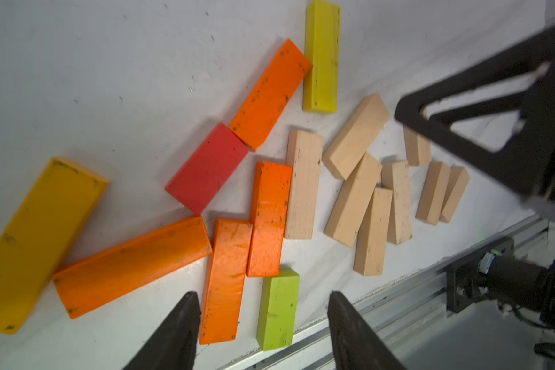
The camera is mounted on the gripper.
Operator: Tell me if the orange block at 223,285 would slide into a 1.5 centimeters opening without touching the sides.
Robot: no
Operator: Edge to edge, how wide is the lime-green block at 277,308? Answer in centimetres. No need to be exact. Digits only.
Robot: 3
